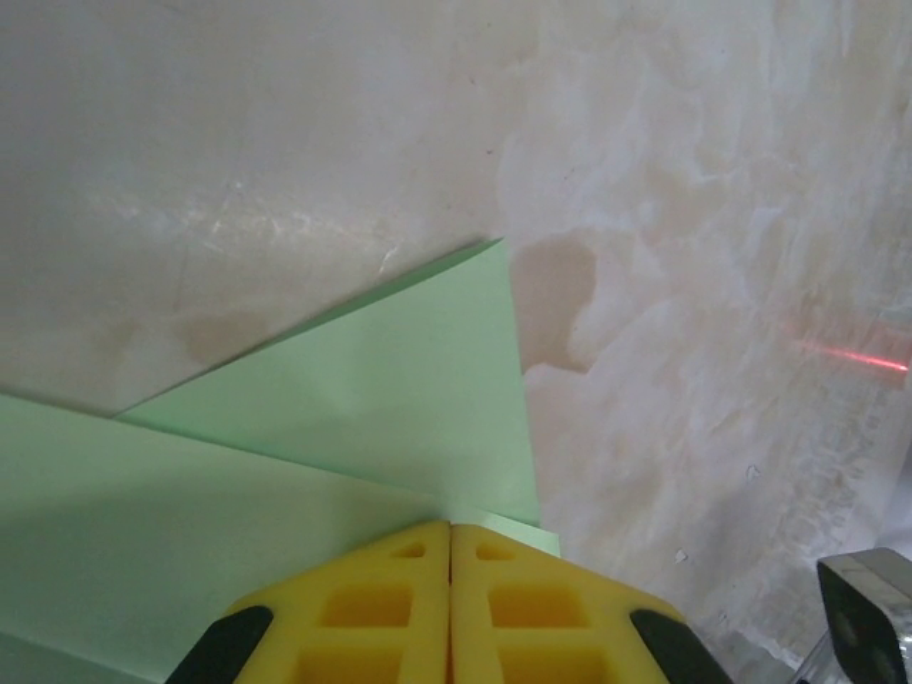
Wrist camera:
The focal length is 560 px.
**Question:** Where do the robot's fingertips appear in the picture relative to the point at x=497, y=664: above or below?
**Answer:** above

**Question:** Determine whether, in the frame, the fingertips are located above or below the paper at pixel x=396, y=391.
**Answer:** below

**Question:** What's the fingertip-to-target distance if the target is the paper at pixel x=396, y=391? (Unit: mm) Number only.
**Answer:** 31

